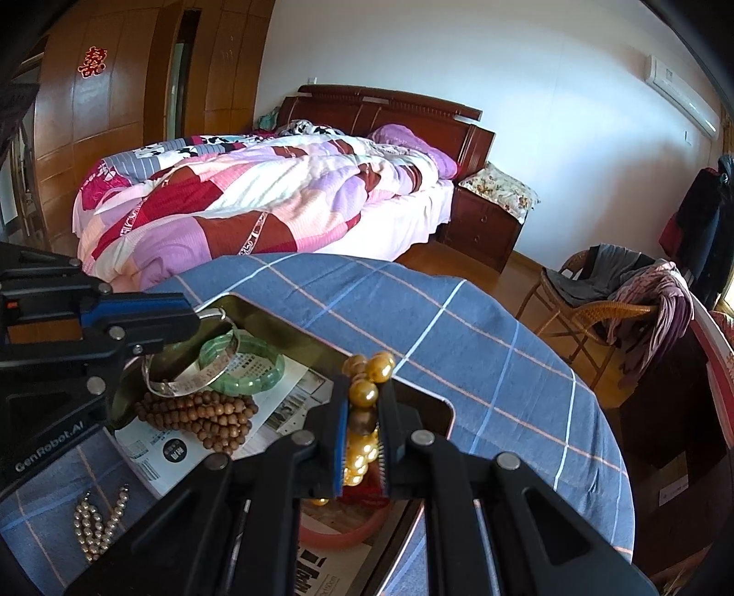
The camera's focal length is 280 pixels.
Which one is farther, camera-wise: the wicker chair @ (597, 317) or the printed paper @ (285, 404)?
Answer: My answer is the wicker chair.
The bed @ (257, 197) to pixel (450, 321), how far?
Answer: Around 60.3 cm, point to point.
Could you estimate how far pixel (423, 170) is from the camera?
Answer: 131.0 cm from the camera.
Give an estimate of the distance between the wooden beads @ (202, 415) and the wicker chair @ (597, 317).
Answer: roughly 101.8 cm
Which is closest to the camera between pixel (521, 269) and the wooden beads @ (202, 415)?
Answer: It looks like the wooden beads @ (202, 415) is nearer.
